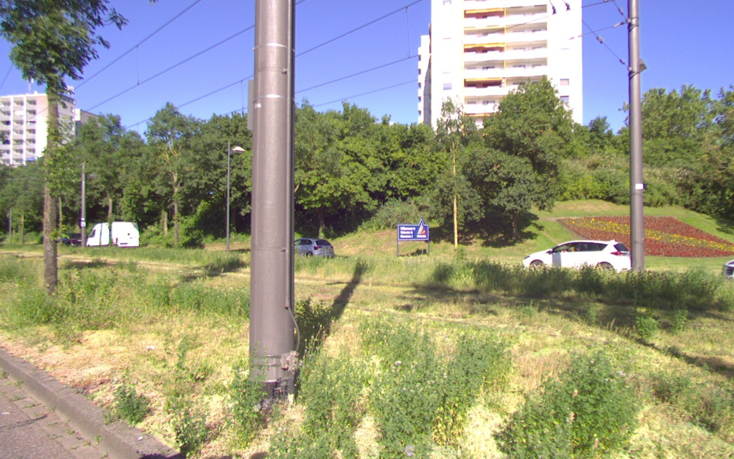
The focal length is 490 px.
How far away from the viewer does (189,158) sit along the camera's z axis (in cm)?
2825

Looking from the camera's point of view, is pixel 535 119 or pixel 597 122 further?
pixel 597 122

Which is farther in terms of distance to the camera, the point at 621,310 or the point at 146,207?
the point at 146,207

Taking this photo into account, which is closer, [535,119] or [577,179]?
[535,119]

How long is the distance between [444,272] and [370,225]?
89.4 ft

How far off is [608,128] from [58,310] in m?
50.4

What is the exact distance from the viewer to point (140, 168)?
2978 cm

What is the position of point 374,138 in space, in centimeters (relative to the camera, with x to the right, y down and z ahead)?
(65, -778, 4291)

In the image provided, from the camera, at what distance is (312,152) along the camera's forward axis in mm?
21045

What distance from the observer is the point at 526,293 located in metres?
10.5

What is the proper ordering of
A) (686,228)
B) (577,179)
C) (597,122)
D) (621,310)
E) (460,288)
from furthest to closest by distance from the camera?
(597,122) → (577,179) → (686,228) → (460,288) → (621,310)

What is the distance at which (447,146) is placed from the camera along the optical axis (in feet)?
55.0

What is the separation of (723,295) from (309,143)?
16.6 m

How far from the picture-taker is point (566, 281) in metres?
10.9

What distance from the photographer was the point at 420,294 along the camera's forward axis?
10622mm

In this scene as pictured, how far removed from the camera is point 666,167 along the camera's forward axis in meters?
43.2

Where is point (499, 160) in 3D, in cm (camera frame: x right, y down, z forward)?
(763, -386, 2772)

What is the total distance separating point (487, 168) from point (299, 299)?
2042 cm

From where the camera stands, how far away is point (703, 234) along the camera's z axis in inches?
1246

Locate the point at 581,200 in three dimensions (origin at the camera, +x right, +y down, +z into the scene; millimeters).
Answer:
(17309, -2255, 38917)

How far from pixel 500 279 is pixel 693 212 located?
34.4 meters

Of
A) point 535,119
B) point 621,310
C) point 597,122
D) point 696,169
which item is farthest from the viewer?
point 597,122

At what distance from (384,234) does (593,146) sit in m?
22.5
